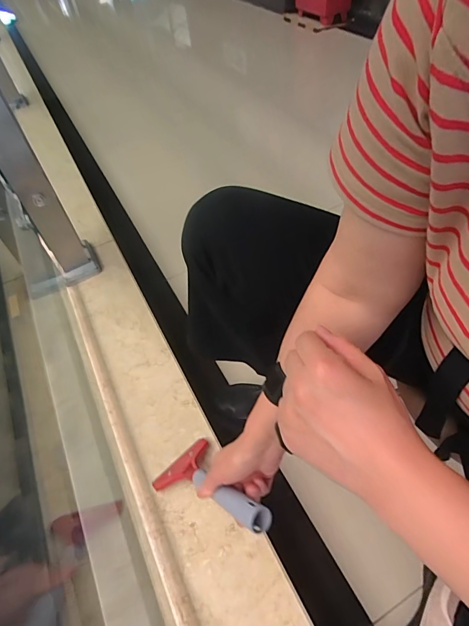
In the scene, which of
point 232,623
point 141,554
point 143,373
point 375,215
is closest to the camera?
point 375,215

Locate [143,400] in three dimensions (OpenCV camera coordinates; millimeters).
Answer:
(-154, 149, 639)

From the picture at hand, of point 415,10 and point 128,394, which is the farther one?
point 128,394

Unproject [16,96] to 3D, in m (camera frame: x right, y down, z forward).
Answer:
(-0.825, -0.816, 1.416)

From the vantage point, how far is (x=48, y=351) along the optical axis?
0.71m

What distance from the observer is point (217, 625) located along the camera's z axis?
17.76 inches

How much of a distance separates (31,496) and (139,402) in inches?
9.69

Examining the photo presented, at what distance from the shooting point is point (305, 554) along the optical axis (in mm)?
601

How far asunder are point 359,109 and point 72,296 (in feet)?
2.33

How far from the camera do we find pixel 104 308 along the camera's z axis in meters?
0.77

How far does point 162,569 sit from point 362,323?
16.35 inches

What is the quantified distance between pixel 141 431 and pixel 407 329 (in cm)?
43.3

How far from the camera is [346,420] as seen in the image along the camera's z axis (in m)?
0.23

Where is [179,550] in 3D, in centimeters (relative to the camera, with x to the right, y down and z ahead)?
(-7.3, 31.9, 50.3)

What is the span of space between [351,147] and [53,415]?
61.9 cm

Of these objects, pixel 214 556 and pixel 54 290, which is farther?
pixel 54 290

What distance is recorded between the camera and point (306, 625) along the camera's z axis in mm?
446

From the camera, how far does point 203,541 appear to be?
0.51m

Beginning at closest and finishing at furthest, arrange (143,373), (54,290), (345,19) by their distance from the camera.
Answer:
1. (143,373)
2. (54,290)
3. (345,19)

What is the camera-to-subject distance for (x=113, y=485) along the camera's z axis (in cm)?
56.2

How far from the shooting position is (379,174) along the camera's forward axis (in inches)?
9.42

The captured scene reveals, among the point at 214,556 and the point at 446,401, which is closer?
the point at 446,401

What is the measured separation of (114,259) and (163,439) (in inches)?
17.71
